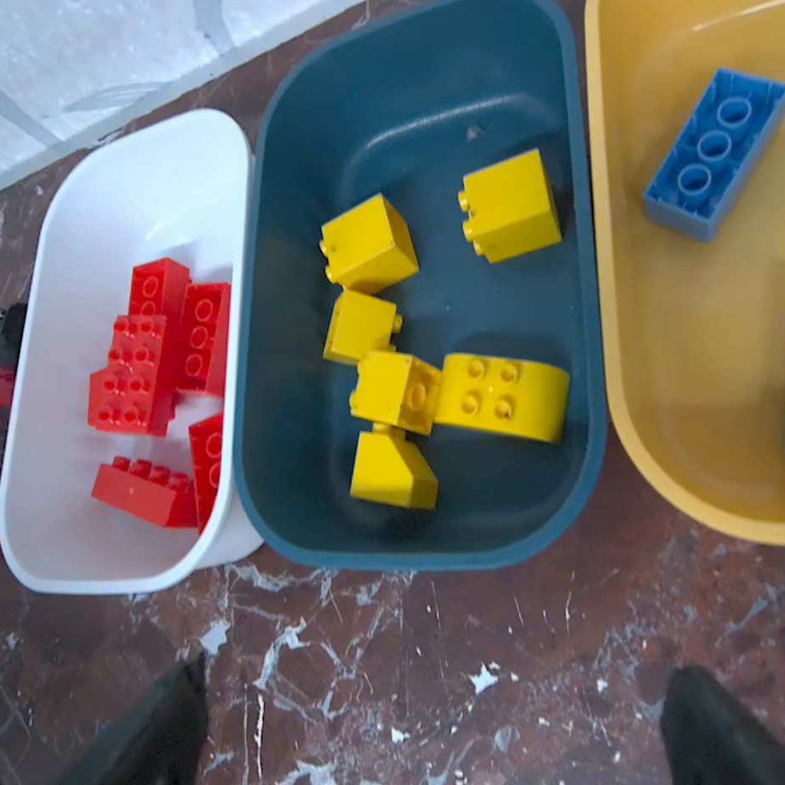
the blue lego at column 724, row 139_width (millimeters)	35
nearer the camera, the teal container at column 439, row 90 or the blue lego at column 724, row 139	blue lego
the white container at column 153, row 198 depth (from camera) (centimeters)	38.4
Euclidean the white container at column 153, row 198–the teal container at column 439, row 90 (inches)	8.1
